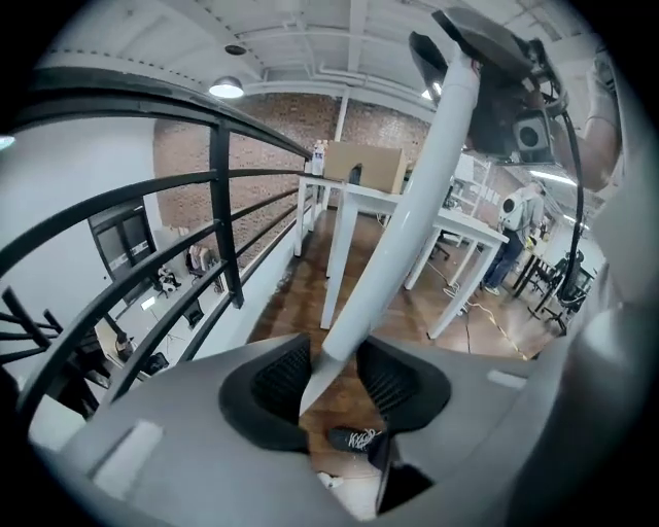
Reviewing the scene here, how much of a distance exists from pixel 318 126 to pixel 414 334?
12.140 feet

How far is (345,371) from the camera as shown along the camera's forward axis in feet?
2.187

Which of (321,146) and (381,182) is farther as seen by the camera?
(321,146)

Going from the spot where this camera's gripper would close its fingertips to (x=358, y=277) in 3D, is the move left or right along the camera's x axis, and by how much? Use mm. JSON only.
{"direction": "right", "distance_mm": 249}

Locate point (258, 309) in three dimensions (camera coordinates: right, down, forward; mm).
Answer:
(-432, 314, 863)

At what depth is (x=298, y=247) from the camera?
146.3 centimetres

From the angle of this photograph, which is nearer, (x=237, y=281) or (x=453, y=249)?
(x=237, y=281)

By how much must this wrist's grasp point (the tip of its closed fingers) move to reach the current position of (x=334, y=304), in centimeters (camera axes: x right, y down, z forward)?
(1.0, 18.0, 64.6)

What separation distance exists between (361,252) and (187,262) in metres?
5.715

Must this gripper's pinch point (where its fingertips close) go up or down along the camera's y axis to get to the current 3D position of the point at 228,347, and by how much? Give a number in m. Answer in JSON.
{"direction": "down", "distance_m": 0.353}

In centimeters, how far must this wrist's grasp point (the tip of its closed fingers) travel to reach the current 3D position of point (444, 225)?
63.0

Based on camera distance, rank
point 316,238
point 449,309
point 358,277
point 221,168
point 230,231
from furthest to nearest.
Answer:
point 316,238
point 358,277
point 449,309
point 230,231
point 221,168

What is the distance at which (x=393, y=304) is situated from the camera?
114.4 cm

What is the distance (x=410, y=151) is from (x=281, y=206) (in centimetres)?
313.5

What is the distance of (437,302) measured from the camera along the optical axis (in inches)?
48.40

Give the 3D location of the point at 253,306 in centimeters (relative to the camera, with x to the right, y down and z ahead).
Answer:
(-44.4, 28.3, 82.3)

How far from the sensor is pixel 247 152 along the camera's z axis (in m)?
2.882

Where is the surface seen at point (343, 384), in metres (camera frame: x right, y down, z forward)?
(0.060, 0.595, 0.605)

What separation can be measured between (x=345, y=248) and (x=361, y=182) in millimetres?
249

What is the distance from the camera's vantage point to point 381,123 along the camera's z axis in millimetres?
2480

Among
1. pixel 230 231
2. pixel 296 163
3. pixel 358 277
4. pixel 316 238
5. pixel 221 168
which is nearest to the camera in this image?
pixel 221 168

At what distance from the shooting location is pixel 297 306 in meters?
0.986

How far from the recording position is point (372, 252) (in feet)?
6.146

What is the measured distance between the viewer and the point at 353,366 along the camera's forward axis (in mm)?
687

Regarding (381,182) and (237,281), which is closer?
(381,182)

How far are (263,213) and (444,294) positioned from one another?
390.0 cm

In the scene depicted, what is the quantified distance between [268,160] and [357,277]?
3.270 m
